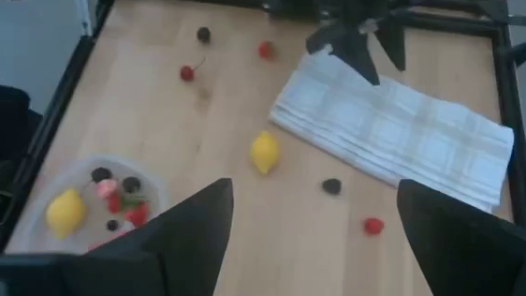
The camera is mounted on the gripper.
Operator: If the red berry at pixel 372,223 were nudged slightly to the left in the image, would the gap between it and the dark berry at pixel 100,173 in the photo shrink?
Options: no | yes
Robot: yes
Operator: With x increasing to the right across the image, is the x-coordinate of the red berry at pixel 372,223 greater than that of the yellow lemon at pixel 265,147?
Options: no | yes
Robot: yes
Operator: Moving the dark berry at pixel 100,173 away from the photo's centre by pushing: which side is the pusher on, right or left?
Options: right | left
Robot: right
